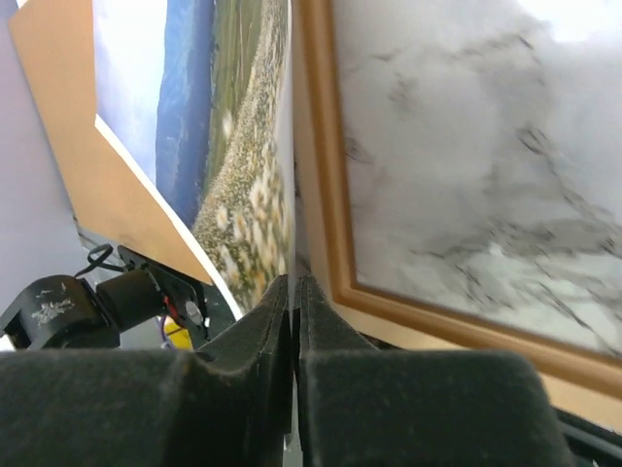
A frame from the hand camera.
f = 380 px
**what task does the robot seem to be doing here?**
It seems to be handling a landscape photo print next to a wooden frame.

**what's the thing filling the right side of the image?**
wood-framed marble-patterned panel

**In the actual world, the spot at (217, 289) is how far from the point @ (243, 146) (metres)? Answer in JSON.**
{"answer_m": 0.167}

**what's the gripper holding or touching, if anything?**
looks like the edge of a landscape print

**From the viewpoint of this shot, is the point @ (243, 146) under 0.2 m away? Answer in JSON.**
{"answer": false}

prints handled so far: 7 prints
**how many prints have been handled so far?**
7 prints

